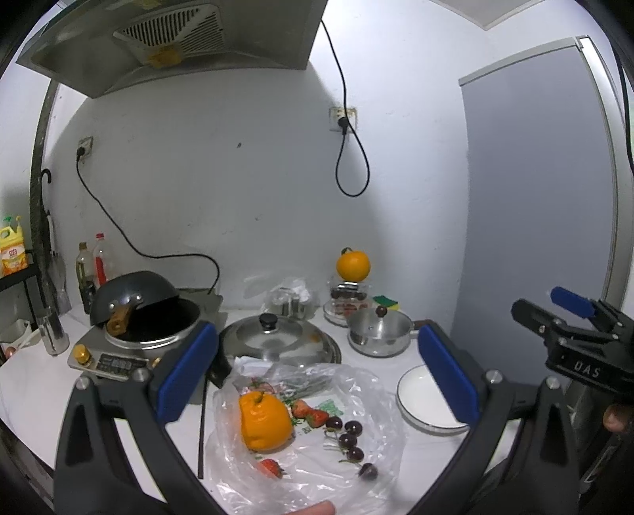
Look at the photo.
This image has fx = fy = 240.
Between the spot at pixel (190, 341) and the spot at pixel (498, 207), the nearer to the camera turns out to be the spot at pixel (190, 341).
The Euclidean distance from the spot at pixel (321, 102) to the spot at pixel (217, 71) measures 38 cm.
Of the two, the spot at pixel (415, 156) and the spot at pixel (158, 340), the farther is the spot at pixel (415, 156).
